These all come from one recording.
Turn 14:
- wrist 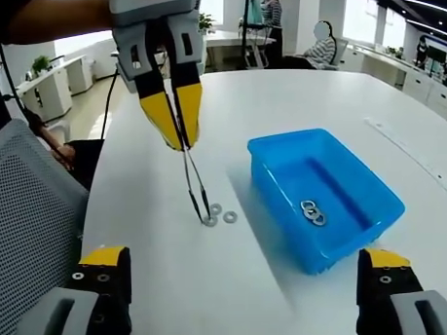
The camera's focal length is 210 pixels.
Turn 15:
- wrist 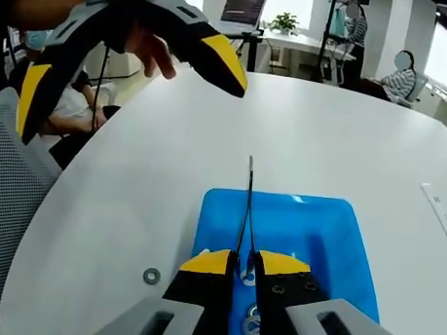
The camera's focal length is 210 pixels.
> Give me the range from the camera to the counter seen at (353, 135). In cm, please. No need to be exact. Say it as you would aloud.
thirty-three centimetres
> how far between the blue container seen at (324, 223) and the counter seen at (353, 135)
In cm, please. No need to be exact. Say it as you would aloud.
twenty-six centimetres
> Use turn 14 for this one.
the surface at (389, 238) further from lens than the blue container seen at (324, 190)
no
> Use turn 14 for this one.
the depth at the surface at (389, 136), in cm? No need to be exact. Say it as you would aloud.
thirty-five centimetres
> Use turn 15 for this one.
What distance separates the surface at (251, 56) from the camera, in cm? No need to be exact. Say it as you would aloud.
seventy-five centimetres
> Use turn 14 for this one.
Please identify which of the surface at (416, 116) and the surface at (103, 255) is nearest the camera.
the surface at (103, 255)
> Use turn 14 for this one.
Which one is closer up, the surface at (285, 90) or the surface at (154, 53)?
the surface at (154, 53)
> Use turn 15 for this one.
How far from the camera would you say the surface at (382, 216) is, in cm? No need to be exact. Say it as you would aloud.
twenty centimetres
